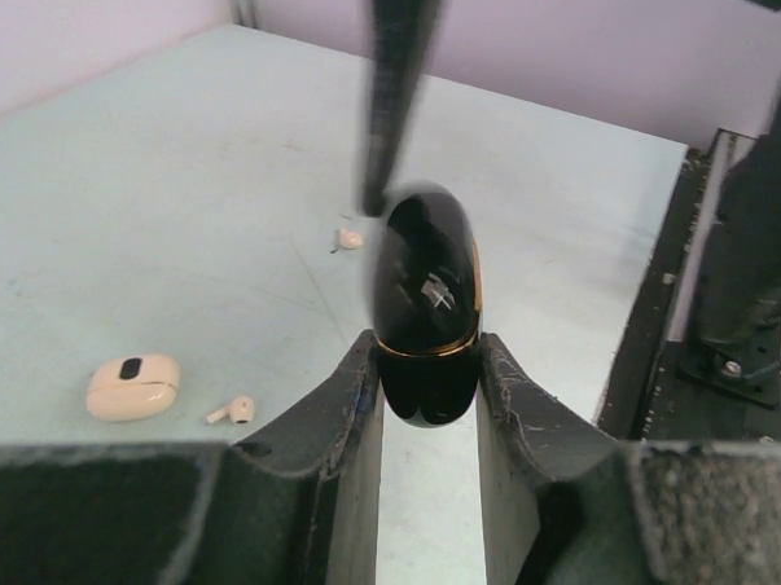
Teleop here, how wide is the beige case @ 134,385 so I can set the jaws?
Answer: 1.5 inches, roughly.
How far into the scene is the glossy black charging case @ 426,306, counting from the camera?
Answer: Maybe 4.4 inches.
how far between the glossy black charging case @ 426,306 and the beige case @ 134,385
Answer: Around 12.5 inches.
